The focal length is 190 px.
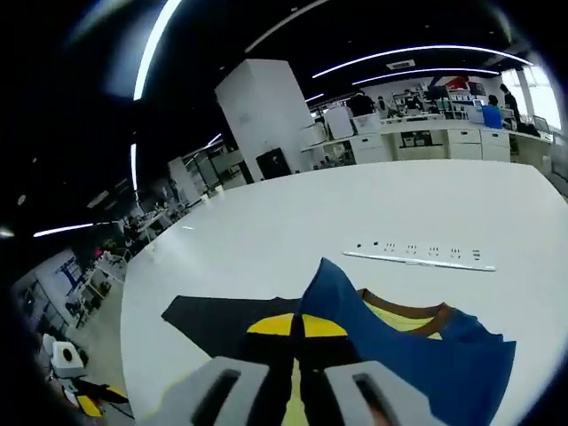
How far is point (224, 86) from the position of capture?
2.300 m

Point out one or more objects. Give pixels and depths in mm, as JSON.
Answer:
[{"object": "white power strip", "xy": [419, 257], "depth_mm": 256}, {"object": "brown collar", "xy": [404, 309], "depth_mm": 193}, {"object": "dark grey sleeve", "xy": [221, 315], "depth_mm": 305}]

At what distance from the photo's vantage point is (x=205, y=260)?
536 millimetres

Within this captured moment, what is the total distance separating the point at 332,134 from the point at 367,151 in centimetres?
52.1

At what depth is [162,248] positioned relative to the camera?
85.7cm

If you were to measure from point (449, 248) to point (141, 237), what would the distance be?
5111 millimetres

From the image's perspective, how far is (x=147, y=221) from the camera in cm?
373.1

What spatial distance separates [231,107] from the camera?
2.513 meters

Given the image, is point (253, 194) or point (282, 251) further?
point (253, 194)

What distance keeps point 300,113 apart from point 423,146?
115.46 inches

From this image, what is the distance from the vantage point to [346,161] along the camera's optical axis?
2.466 meters

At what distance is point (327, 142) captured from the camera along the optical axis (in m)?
2.165

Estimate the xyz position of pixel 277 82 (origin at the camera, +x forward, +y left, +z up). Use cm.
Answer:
(225.6, 25.4, 221.7)

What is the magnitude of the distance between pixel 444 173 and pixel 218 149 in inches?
230.83

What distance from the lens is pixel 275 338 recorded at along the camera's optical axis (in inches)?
3.01

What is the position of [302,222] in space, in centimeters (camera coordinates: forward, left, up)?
(52.4, -2.4, 1.2)

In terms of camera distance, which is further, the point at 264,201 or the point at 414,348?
the point at 264,201

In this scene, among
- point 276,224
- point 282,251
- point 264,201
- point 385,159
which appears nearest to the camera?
point 282,251
